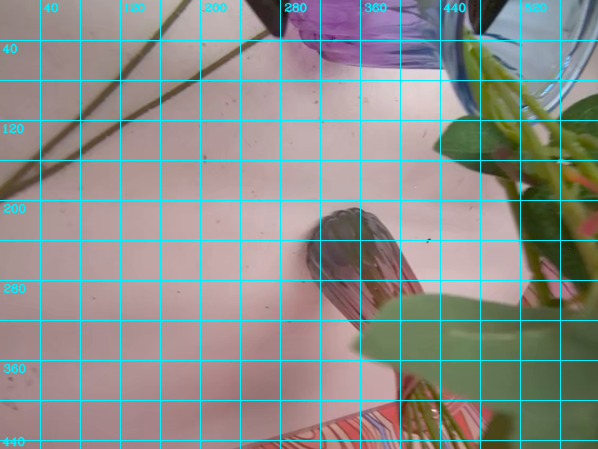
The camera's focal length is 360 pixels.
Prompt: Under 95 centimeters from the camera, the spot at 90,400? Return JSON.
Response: {"answer": true}

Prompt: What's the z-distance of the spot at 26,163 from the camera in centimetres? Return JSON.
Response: {"answer_cm": 31.3}

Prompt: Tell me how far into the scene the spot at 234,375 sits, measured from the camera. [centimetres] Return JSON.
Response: {"answer_cm": 49.8}

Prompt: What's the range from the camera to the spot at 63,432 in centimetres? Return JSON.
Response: {"answer_cm": 44.6}

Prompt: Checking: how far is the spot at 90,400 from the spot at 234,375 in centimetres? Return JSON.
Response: {"answer_cm": 14.4}

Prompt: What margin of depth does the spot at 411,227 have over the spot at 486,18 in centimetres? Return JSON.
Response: {"answer_cm": 40.6}

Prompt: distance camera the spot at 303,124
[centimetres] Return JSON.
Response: {"answer_cm": 36.2}

